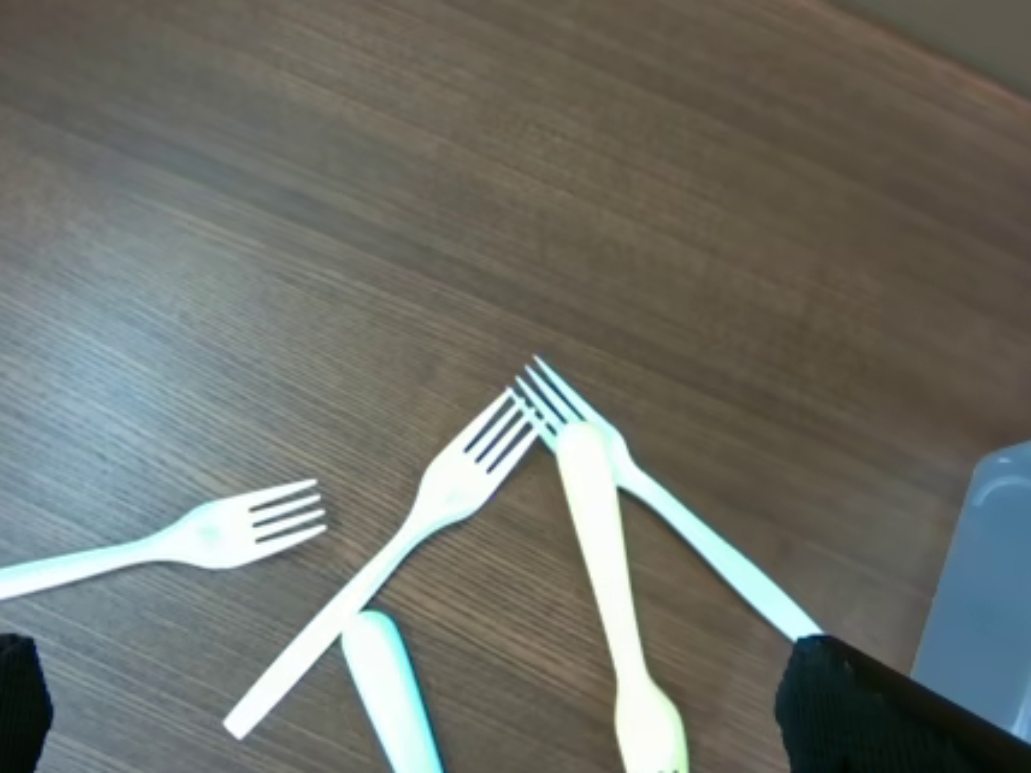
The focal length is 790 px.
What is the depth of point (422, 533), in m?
0.316
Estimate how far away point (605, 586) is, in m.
0.315
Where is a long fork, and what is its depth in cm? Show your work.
Position in the image: (470, 468)
Opposite edges: (236, 703), (523, 417)
Apparent size = √((523 − 236)² + (703 − 417)²) = 405 px
Actual size ≈ 16.1 cm
Distance from the camera = focal length × actual size ÷ apparent size = 790 × 16.1 ÷ 405 = 31.4 cm
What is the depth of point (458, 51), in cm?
38.9
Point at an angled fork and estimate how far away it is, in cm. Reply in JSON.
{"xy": [230, 535], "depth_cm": 30.8}
